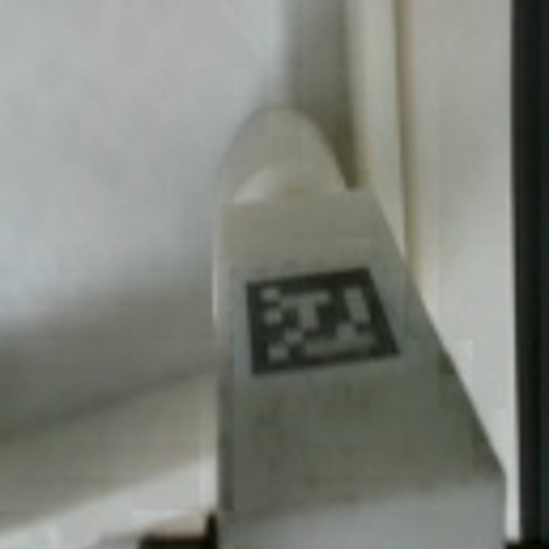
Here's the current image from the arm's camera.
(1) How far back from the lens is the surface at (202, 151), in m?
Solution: 0.162 meters
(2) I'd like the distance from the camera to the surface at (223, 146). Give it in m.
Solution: 0.162 meters
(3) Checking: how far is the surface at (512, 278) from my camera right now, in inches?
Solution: 5.6 inches
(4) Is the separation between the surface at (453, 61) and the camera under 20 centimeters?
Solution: Yes
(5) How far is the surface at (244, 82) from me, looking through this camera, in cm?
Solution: 15.9 centimeters
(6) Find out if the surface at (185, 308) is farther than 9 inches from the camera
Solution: No
